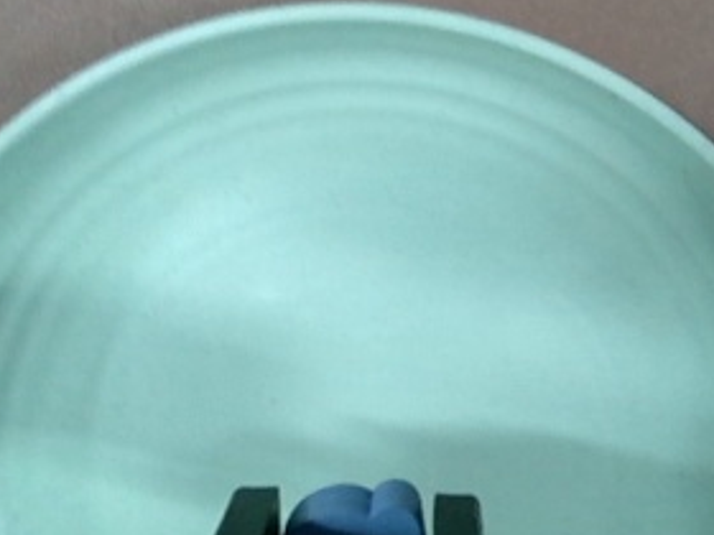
Checking the point at [246, 513] against the point at [228, 278], the one with less depth is the point at [246, 513].
The point at [493, 464] sits 21.4 cm from the camera.
The point at [220, 296] is at a depth of 21.0 cm.
The point at [19, 143] has a depth from the camera of 18.6 cm.
The z-distance from the camera to the point at [546, 454] is 21.2 cm.
The range from the camera to the point at [121, 495] is 22.0 cm.
